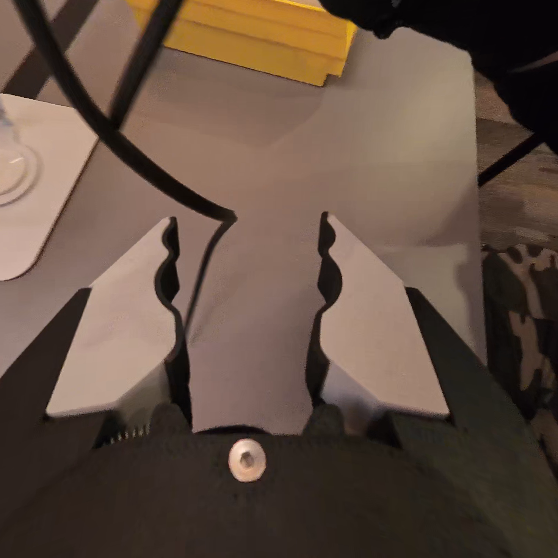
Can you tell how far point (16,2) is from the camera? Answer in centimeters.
About 5.5 centimeters
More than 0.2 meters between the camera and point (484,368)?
No
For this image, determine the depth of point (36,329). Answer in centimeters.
About 28.2 centimeters
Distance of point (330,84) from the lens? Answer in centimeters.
About 40.5 centimeters
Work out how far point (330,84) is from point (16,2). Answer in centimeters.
About 42.8 centimeters
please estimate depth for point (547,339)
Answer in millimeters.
About 374 millimeters
